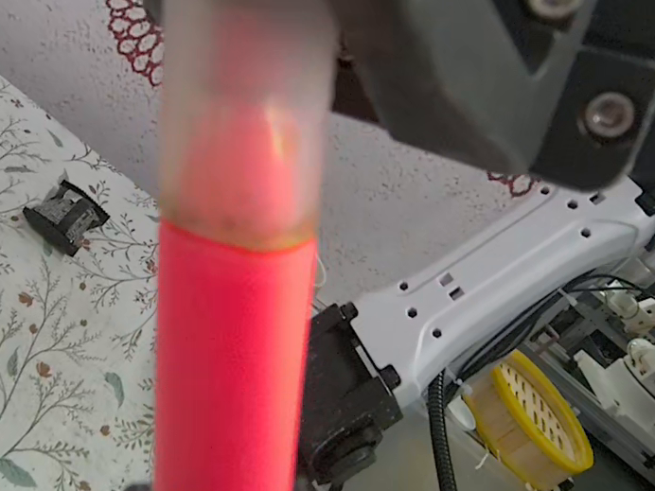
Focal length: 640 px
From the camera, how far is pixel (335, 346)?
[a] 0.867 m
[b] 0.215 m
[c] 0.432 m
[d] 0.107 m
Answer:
[c]
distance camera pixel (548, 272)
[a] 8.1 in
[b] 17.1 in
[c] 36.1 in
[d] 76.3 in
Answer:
[b]
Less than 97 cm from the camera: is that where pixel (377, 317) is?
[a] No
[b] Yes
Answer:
[b]
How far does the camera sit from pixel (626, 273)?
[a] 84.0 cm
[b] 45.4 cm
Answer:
[b]
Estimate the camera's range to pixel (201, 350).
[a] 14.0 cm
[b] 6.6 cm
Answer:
[b]
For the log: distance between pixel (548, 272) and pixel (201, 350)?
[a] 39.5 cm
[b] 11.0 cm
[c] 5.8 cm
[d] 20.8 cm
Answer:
[a]
